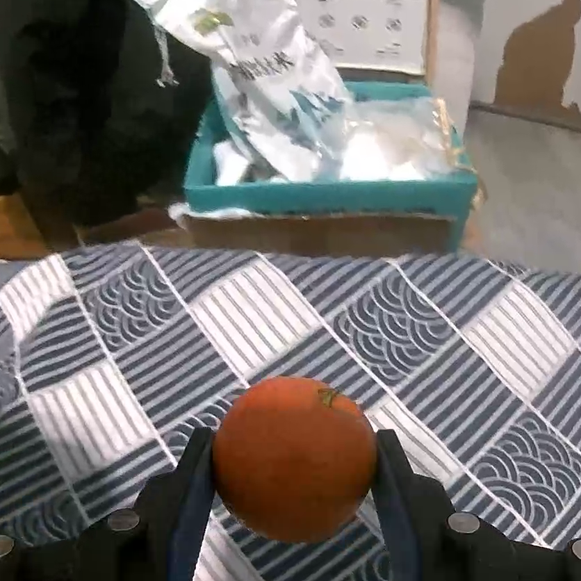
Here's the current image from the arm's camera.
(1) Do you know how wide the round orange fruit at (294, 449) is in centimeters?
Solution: 4.0 centimetres
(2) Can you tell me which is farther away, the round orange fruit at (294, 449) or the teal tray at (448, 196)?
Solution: the teal tray
